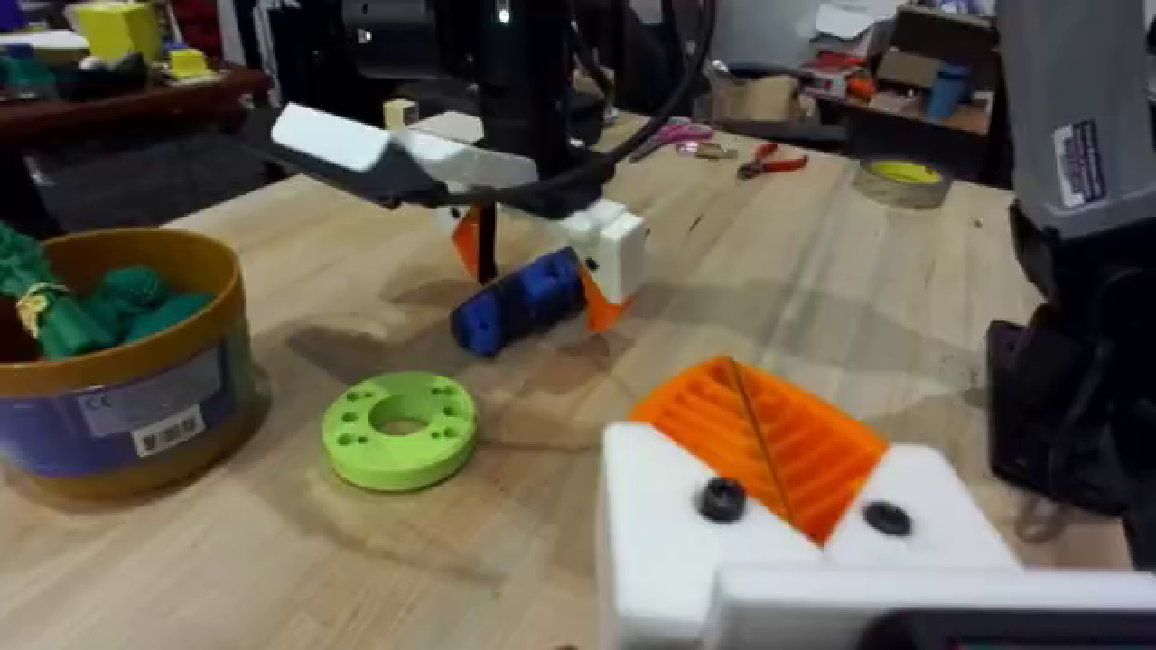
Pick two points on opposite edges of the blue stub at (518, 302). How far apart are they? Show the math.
True size ≈ 4.9 cm
Endpoints: (505, 277), (535, 333)
Apparent size = √((535 − 505)² + (333 − 277)²) = 64 px
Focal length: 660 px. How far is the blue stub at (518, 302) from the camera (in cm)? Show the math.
Distance from the camera = focal length × true size / apparent size = 660 × 4.9 / 64 = 50.5 cm
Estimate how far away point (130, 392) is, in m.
0.31
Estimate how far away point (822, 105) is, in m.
1.88
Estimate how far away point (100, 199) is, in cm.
261.9
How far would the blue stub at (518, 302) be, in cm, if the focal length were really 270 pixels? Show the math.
Distance from the camera = focal length × true size / apparent size = 270 × 4.9 / 64 = 20.7 cm
